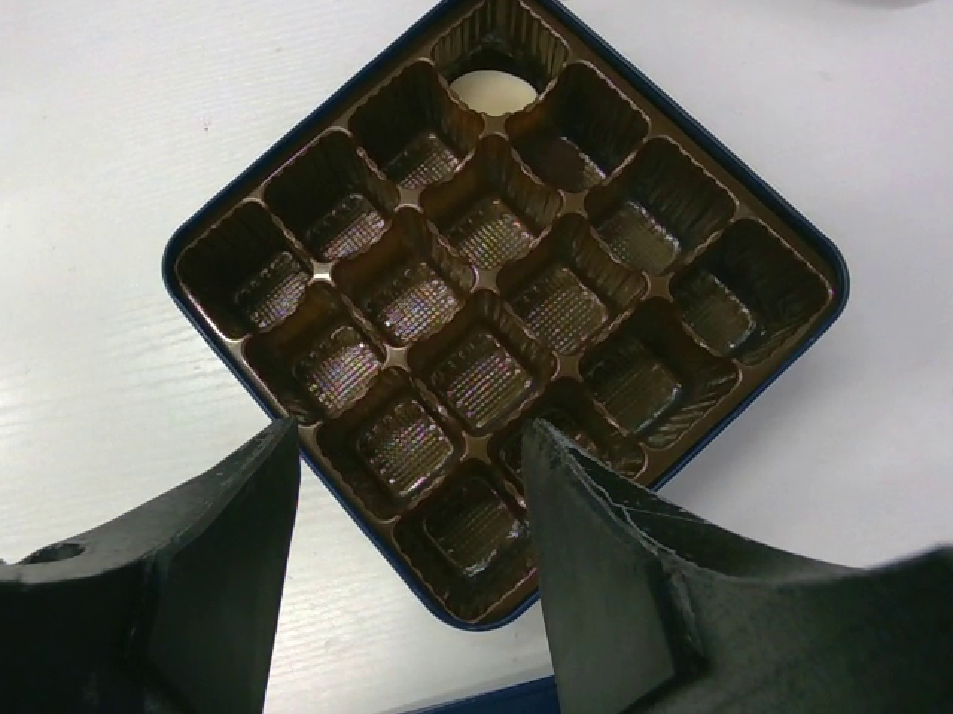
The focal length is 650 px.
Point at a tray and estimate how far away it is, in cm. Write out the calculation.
Position in the image: (459, 274)
Edges: (331, 98), (672, 472)
Apparent span = √((672 − 331)² + (472 − 98)²) = 506 px
Actual span ≈ 18.3 cm
Depth = focal length × actual span ÷ apparent span = 650 × 18.3 ÷ 506 = 23.5 cm
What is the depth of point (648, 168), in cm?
24.9
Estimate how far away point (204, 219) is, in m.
0.24
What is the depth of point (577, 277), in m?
0.27
